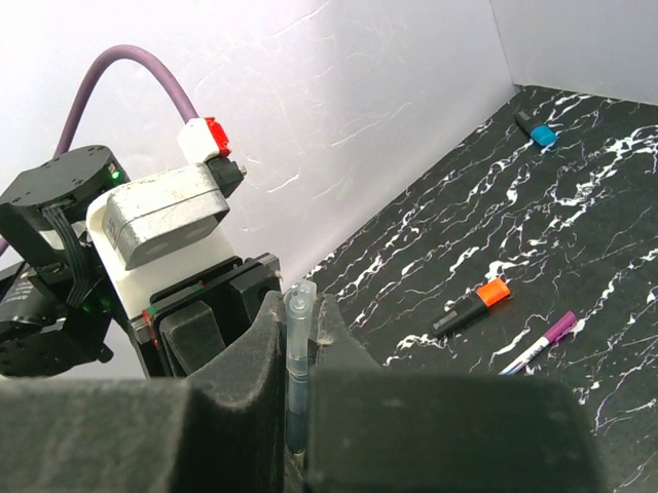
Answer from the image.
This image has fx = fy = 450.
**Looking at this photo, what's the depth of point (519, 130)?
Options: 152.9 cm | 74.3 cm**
74.3 cm

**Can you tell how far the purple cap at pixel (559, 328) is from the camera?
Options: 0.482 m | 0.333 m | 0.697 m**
0.482 m

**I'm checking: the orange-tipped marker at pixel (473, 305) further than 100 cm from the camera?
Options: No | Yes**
No

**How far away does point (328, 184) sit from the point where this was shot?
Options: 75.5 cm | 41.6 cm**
75.5 cm

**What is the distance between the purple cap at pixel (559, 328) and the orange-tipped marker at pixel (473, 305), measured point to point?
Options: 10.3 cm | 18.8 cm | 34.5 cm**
10.3 cm

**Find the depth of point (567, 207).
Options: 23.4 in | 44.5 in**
23.4 in

